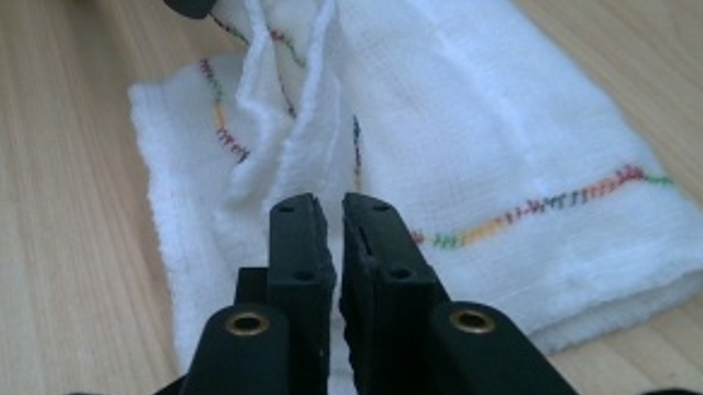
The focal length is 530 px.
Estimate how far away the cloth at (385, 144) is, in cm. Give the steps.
Physical span ≈ 14.9 cm
Edge pixels: (143, 155), (634, 133)
Apparent span = √((634 - 143)² + (155 - 133)²) = 491 px
Distance from the camera = focal length × physical span / apparent span = 530 × 14.9 / 491 = 16.1 cm
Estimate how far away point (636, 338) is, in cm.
14.8
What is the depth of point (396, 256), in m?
0.080
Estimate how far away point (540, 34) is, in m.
0.174
